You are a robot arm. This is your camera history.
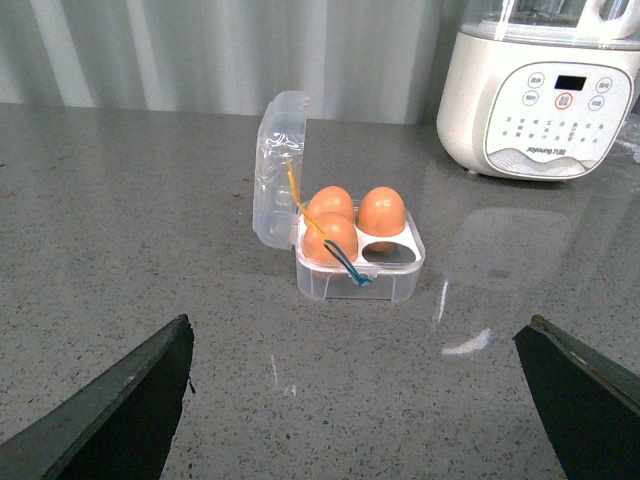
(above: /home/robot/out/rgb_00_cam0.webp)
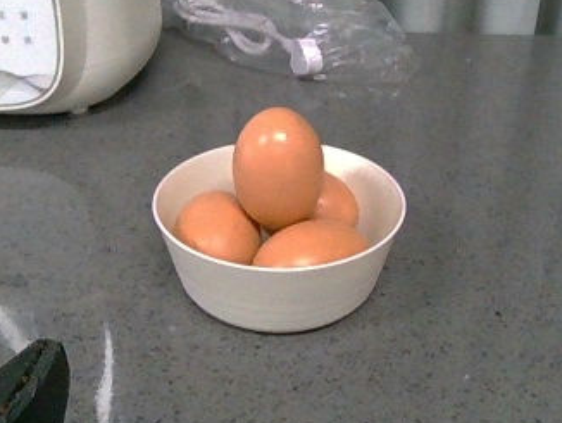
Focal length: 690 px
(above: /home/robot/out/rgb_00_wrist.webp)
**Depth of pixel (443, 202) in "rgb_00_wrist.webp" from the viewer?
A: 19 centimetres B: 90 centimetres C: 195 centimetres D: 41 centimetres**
D

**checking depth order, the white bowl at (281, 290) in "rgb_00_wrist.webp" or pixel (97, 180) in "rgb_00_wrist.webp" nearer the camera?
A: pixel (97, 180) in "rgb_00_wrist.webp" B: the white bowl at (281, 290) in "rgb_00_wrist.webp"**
B

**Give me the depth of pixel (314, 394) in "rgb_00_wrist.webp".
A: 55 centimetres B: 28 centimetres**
B

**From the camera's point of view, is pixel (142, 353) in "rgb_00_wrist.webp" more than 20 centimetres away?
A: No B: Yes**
B

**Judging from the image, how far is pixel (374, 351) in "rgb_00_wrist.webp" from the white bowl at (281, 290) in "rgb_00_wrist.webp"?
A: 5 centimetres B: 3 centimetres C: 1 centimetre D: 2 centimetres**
A

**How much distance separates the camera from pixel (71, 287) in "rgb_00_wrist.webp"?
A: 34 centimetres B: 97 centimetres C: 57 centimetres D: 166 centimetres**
A

